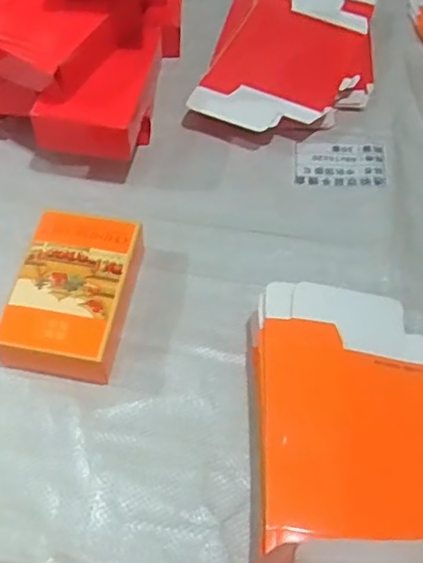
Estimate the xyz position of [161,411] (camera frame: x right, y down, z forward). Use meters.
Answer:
(-0.045, 0.115, 0.534)

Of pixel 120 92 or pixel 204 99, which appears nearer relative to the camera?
pixel 120 92

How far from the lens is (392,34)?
0.867 meters

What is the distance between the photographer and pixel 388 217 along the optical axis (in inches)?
26.36

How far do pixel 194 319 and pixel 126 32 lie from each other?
1.044ft

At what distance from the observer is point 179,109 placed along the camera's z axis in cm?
75.7

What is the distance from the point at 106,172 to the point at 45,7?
0.585ft

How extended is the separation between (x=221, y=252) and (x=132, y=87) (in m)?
0.191

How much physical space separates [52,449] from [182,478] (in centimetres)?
11.3

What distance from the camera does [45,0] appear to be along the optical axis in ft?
2.088

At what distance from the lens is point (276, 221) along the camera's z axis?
0.663 meters

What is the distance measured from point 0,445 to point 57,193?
0.953ft

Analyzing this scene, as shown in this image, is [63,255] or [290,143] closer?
[63,255]

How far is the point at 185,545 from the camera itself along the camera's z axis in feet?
1.546

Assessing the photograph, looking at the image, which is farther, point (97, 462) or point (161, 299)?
point (161, 299)

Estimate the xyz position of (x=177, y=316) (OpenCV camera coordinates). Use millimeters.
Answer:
(-34, 34, 588)

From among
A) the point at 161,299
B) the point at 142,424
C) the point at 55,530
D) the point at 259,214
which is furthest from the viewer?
the point at 259,214

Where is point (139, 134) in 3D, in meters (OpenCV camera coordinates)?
(-0.082, -0.164, 0.691)

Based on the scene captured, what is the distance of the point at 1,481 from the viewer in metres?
0.489

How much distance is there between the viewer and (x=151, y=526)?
47.7 cm

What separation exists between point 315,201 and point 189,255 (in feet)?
0.504

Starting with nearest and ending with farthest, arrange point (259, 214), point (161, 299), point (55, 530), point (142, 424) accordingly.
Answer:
point (55, 530)
point (142, 424)
point (161, 299)
point (259, 214)

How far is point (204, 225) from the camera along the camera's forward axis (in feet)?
2.163
